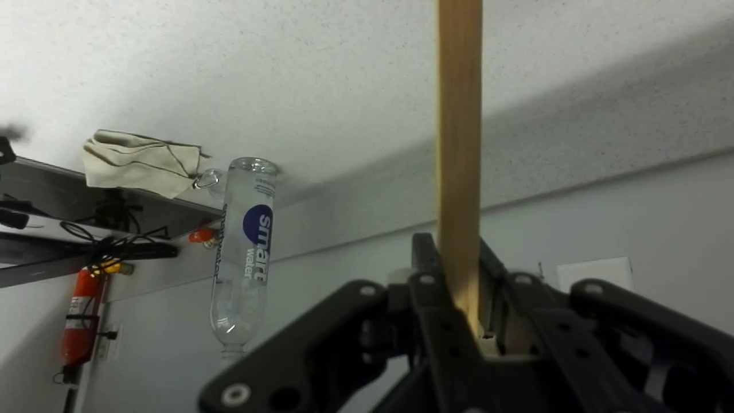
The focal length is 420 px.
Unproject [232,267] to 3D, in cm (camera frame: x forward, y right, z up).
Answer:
(56.9, -18.4, -8.1)

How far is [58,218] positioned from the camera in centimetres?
90.4

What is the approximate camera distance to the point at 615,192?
43.0 cm

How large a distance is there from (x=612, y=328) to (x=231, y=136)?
53.9 cm

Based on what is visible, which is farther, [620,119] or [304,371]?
[620,119]

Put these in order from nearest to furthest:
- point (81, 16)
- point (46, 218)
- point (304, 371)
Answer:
point (304, 371)
point (81, 16)
point (46, 218)

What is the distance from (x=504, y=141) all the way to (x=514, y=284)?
42.3 cm

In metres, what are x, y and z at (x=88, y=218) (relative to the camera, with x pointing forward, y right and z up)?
(0.912, -0.608, -0.025)

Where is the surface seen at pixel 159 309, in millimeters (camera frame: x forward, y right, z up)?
(1129, -562, -274)

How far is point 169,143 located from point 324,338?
575 mm

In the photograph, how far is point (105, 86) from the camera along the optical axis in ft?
1.546

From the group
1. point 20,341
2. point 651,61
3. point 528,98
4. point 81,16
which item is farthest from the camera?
point 20,341

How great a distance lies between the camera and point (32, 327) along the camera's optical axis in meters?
1.355

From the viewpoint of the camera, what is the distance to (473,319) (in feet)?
0.469

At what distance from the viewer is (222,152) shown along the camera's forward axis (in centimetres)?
61.4

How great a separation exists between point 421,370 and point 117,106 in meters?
0.546

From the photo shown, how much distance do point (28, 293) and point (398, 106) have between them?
148.0 cm

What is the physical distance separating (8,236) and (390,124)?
102.8 centimetres

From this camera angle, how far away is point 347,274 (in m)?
0.658

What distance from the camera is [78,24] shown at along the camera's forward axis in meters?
0.384

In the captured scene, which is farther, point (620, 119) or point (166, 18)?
point (620, 119)

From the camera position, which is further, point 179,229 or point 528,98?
point 179,229

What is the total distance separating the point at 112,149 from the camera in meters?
0.581
